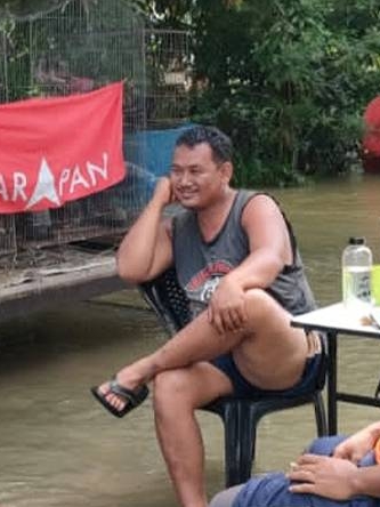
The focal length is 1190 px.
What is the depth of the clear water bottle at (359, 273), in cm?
425.0
